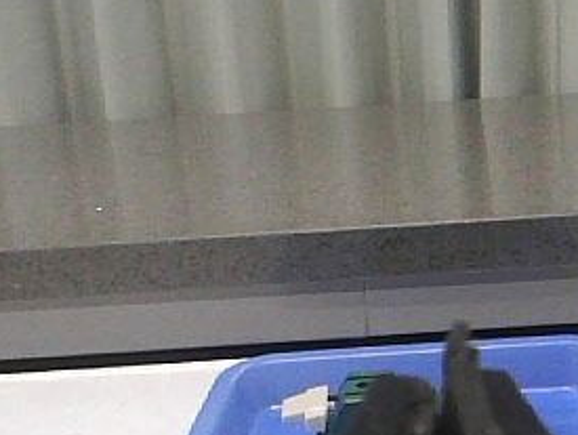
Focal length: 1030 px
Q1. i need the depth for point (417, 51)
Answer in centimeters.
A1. 130 centimetres

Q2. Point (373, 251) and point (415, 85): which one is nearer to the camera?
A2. point (373, 251)

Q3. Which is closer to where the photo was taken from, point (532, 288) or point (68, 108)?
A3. point (532, 288)

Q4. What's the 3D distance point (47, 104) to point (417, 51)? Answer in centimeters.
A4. 49 centimetres

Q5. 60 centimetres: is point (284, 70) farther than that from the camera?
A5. yes

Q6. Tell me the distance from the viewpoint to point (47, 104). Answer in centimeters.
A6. 142 centimetres

